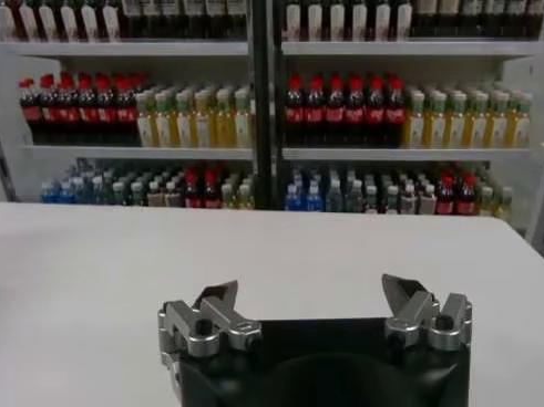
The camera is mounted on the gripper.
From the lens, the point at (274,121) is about 1.24 m away.
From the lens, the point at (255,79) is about 1.18 m away.
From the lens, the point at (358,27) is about 1.22 m away.
